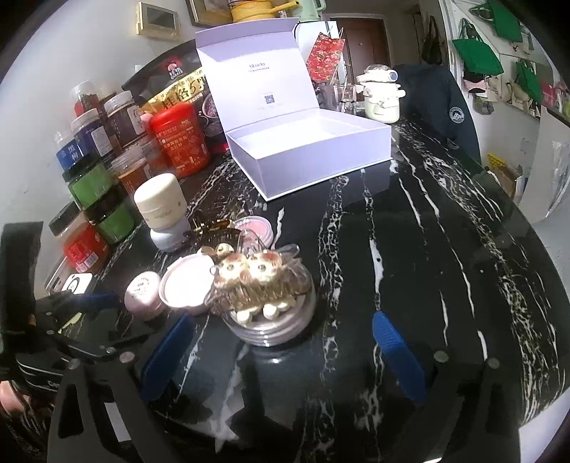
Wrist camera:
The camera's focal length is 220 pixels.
(1) Quick one: depth of the dark jacket at [438, 103]? Report lengths in cm. Tell me briefly.
Solution: Roughly 40.6 cm from the viewpoint.
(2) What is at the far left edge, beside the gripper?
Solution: It is a black device that looks like a camera or clamp, partly cut off by the edge of the photo.
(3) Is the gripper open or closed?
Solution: The gripper is open, with its two blue-tipped fingers spread apart.
(4) By how much does the camera's distance to the spot at pixel [449, 200] exceed its distance to the spot at pixel [222, 264]? Report lengths in cm. Tell me briefly.
Solution: About 9.7 cm further away.
(5) Can you see whether the open white box at [306, 150] or the black marble table at [428, 249] is farther from the camera? Answer in a sentence.
Solution: The open white box, it's more distant.
(6) Give an estimate of the distance between the black marble table at [428, 249] and the dark jacket at [438, 103]. Report lengths in cm. Tell me briefly.
Solution: Straight line: 57.2 cm.
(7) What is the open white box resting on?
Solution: The open white box is on the black marble-patterned table.
